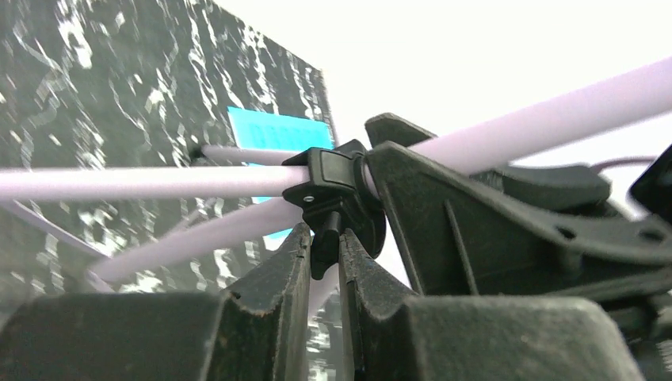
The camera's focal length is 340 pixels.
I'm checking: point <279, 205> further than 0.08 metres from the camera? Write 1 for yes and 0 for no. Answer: 1
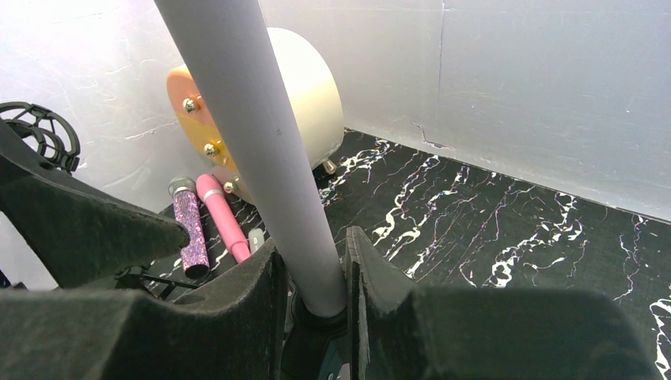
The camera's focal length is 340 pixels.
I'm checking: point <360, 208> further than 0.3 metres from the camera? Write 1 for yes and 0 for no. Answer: 1
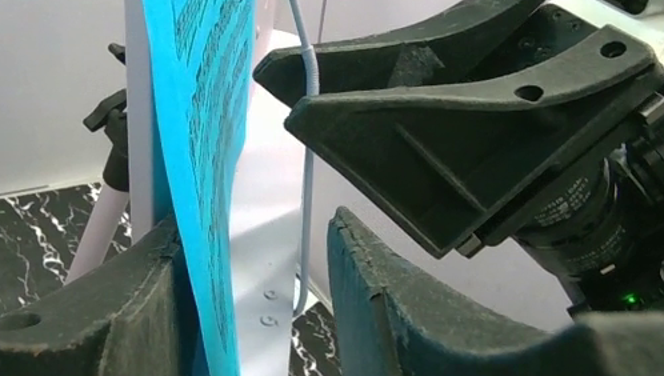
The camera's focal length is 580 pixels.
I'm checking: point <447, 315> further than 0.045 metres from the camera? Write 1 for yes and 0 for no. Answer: 1
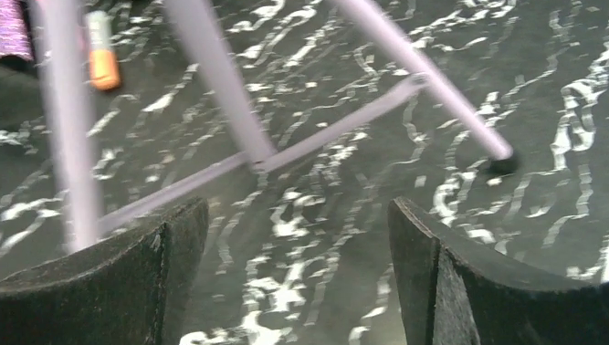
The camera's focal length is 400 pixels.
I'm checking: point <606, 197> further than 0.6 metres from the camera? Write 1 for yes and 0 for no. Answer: 0
